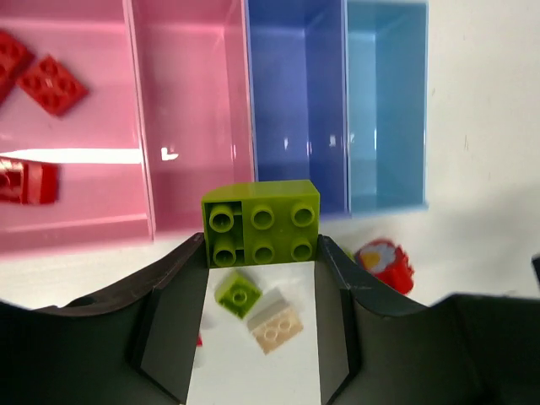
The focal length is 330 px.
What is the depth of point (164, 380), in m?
0.09
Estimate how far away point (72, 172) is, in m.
0.27
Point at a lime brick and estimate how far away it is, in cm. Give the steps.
Location: (261, 223)
Endpoints: (259, 182), (264, 263)
Apparent size = √((264 - 259)² + (263 - 182)²) = 81 px
Real size ≈ 3.4 cm
Depth = focal length × real size / apparent size = 330 × 3.4 / 81 = 13.9 cm
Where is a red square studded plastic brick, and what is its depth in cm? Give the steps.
Location: (47, 82)
Endpoints: (37, 101), (67, 71)
Apparent size = √((67 - 37)² + (101 - 71)²) = 42 px
Real size ≈ 3.1 cm
Depth = focal length × real size / apparent size = 330 × 3.1 / 42 = 24.4 cm
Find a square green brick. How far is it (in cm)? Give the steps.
Location: (237, 294)
Endpoints: (222, 283), (252, 306)
Apparent size = √((252 - 222)² + (306 - 283)²) = 38 px
Real size ≈ 3.5 cm
Depth = focal length × real size / apparent size = 330 × 3.5 / 38 = 30.4 cm
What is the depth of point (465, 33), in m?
0.35
